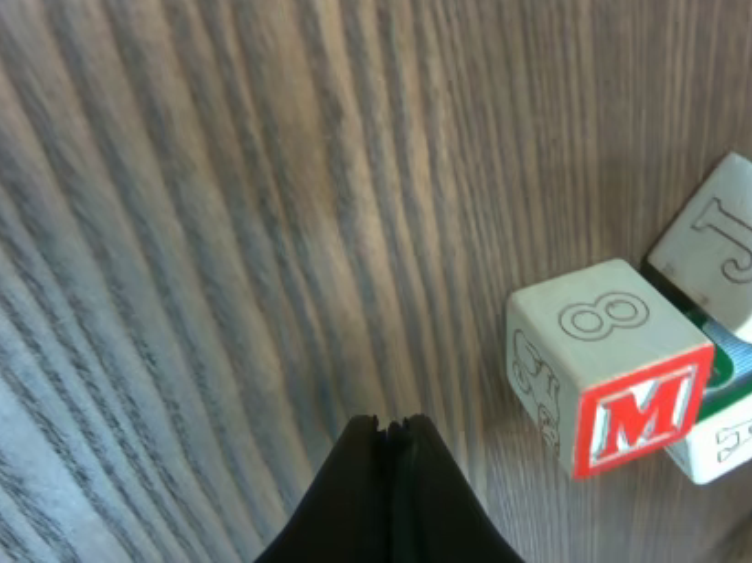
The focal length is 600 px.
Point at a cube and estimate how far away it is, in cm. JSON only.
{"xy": [608, 355], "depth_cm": 11.3}
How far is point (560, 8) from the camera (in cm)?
9.9
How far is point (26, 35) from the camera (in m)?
0.077
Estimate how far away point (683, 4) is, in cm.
10.6
